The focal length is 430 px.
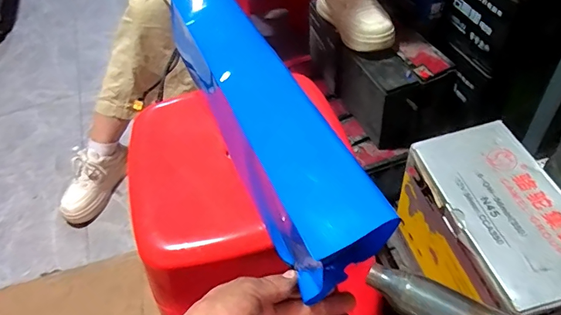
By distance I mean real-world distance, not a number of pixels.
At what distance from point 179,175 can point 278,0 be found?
3.779 feet

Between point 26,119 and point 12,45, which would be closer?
point 26,119

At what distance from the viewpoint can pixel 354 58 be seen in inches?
35.52

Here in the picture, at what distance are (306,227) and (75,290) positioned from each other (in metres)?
0.85

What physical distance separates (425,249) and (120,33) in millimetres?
818

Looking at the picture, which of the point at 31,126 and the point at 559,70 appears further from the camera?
the point at 31,126

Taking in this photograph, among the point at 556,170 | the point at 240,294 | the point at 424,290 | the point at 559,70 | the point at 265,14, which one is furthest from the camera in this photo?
the point at 265,14

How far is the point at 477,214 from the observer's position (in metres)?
0.52

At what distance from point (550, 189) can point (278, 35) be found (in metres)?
1.27

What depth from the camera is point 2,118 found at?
1.35 metres

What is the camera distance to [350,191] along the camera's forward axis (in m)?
0.36

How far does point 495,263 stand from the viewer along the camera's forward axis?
48.2 centimetres

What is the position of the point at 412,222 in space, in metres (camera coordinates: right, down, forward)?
(0.209, 0.102, 0.684)

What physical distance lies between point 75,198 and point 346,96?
0.70m

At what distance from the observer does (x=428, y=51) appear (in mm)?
853

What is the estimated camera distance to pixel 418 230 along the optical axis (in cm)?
65.8

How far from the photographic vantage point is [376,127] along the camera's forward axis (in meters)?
0.89

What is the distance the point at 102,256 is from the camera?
101.7 cm

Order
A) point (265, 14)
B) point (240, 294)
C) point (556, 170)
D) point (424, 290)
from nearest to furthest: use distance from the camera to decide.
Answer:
point (424, 290) → point (240, 294) → point (556, 170) → point (265, 14)

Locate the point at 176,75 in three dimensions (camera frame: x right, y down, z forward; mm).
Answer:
(-259, -206, 1063)

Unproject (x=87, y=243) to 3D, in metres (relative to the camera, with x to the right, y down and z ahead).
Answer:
(-0.463, 0.207, 1.038)

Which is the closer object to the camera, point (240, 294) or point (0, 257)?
point (240, 294)

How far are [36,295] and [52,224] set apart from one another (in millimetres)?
177
